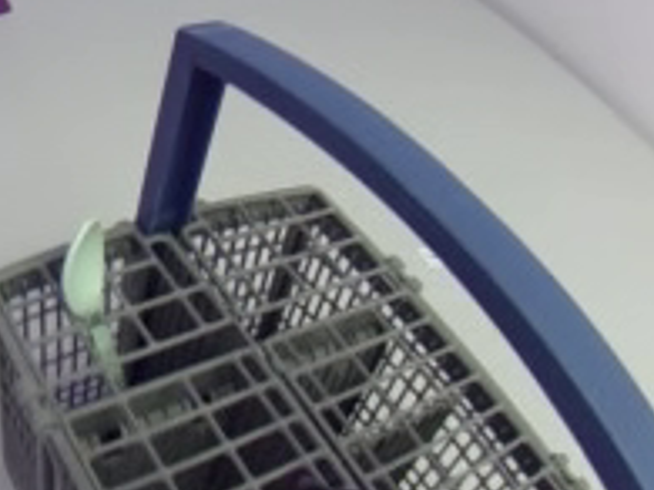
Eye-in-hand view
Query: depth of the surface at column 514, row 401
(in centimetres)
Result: I'd say 43.6 centimetres.
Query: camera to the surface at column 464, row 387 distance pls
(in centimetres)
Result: Roughly 26.7 centimetres.
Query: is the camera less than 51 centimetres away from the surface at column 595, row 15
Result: No.
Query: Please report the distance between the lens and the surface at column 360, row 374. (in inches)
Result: The depth is 10.2 inches.
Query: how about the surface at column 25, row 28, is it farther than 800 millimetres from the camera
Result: No.
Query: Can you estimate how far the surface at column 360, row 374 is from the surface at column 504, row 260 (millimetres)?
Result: Just about 110 millimetres.
